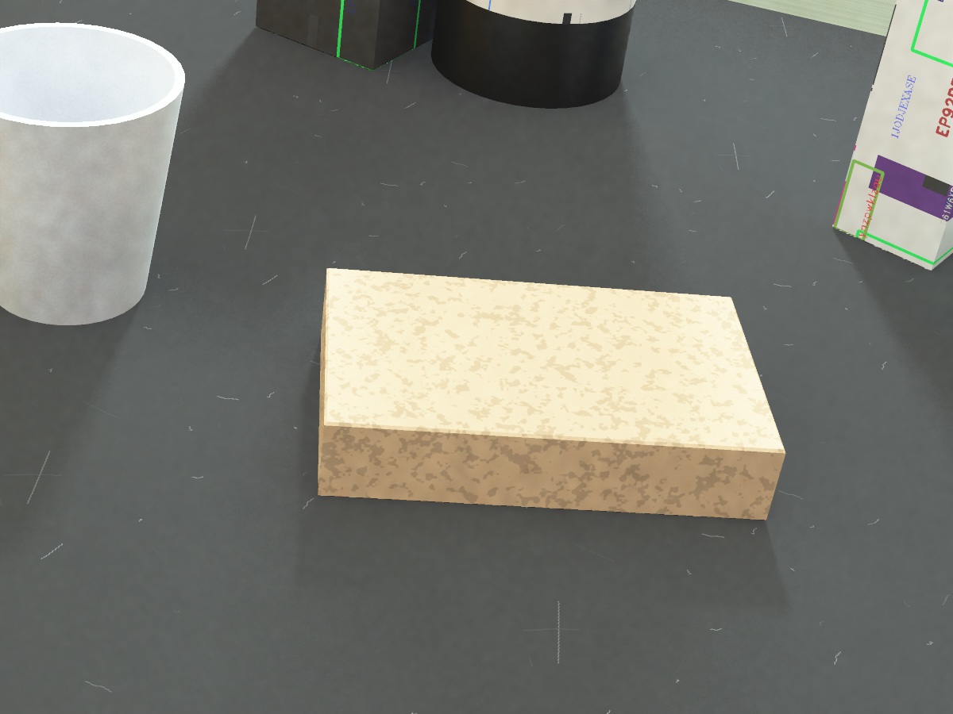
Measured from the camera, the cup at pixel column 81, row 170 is 20.1 in away.
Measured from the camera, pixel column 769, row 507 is 20.0 in away.
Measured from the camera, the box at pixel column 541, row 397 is 19.8 in away.
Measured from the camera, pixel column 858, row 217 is 26.1 in away.
